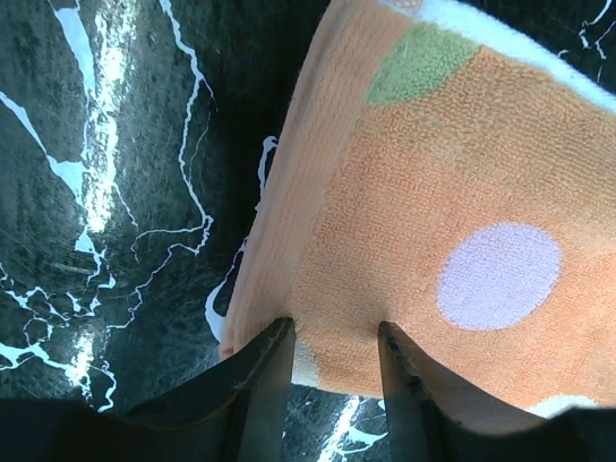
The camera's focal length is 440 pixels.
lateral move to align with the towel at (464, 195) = Right 4.0 centimetres.
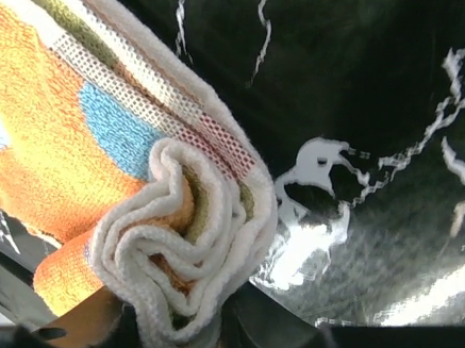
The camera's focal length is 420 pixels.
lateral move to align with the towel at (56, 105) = Left 3.5 centimetres.
